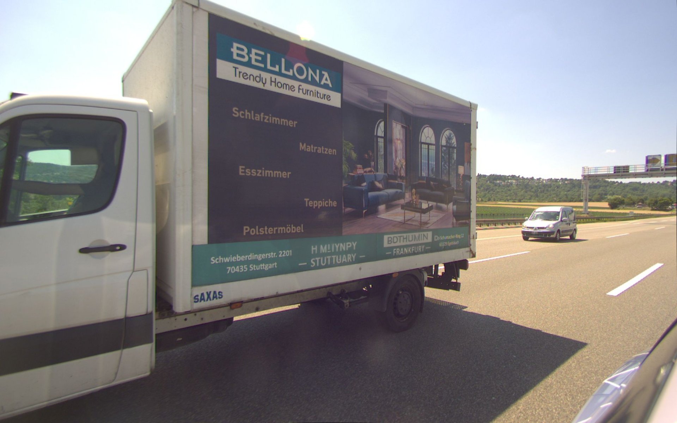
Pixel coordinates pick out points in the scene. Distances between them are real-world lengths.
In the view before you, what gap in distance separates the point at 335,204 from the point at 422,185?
1439 millimetres

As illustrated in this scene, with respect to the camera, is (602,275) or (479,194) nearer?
(479,194)

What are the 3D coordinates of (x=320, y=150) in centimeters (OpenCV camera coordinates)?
(-13, -51, 328)

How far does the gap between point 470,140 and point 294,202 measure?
316cm

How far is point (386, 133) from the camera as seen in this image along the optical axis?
3.88 m

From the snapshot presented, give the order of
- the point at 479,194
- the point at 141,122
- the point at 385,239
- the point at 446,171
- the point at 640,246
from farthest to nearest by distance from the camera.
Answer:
the point at 640,246
the point at 479,194
the point at 446,171
the point at 385,239
the point at 141,122

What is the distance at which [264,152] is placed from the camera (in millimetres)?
2944

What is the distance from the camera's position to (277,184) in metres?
3.02

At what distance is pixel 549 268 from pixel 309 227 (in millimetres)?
8248

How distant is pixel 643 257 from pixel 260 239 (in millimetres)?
13401

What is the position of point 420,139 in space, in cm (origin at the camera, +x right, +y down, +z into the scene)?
(106, -80, 431)

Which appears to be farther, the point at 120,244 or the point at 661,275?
the point at 661,275

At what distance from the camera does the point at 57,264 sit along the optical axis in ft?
7.04

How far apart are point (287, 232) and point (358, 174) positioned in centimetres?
103

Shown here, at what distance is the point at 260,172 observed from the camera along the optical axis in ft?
9.86

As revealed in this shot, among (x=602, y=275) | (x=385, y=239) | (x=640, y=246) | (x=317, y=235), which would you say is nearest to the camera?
(x=317, y=235)

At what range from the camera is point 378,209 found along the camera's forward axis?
3825mm

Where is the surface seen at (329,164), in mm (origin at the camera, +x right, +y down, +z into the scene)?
(-48, -394, 3359)

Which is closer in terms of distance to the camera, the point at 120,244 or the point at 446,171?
the point at 120,244

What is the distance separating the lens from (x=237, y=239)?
291cm

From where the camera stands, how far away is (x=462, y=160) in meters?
4.94

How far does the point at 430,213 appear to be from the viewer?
4.47 metres

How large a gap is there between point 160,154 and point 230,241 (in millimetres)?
894
